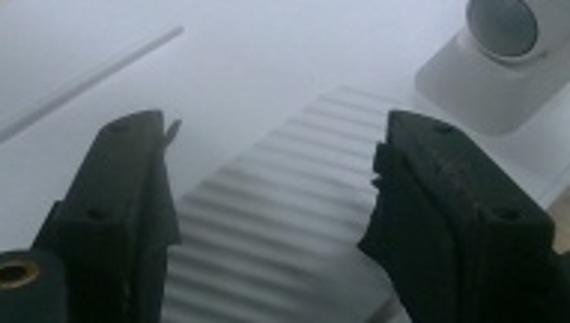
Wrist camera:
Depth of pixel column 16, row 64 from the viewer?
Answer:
Looks like 13.9 cm.
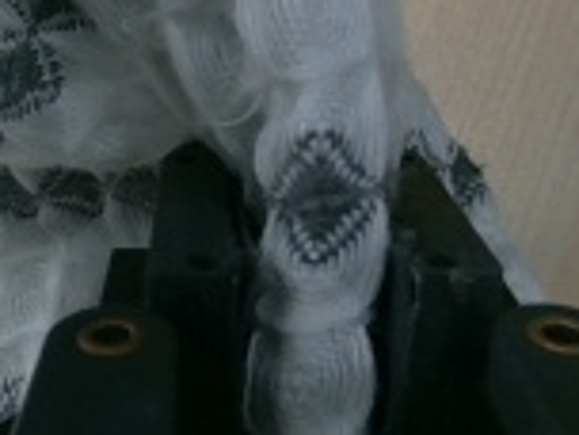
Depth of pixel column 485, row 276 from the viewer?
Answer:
Looks like 7.6 cm.
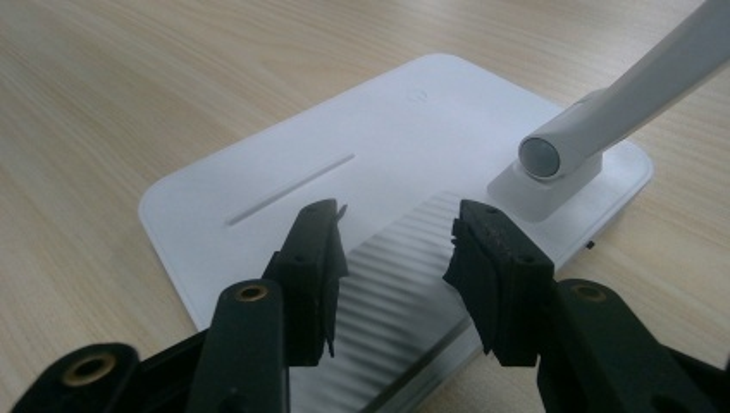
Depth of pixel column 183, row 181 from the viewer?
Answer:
Looks like 14.5 cm.
